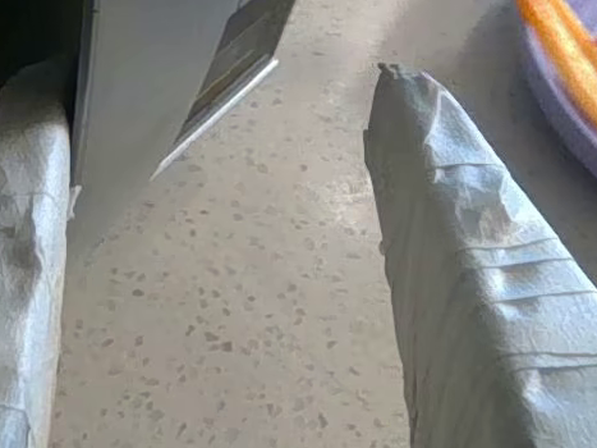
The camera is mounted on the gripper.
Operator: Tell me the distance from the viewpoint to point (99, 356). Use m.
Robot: 0.219
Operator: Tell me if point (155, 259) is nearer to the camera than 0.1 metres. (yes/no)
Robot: no
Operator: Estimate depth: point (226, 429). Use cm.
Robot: 22.2
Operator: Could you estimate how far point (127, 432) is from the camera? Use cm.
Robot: 21.3
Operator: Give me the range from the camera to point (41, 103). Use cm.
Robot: 11.0
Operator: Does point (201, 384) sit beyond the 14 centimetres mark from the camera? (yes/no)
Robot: yes
